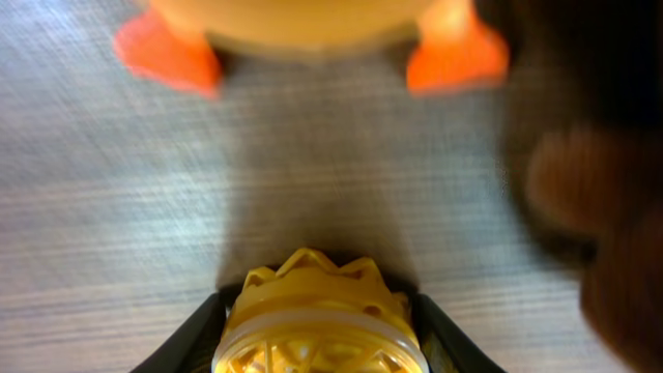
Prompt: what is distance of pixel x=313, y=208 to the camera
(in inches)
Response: That's 3.2 inches.

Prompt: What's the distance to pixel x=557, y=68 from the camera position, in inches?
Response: The camera is 2.5 inches from pixel x=557, y=68.

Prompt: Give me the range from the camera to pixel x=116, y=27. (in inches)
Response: 2.4 inches, roughly.

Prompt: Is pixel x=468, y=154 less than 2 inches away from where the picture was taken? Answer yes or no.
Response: No.

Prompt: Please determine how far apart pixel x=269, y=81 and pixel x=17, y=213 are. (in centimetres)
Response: The distance is about 7.3 centimetres.

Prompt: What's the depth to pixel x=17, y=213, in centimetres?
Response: Around 8.2 centimetres.

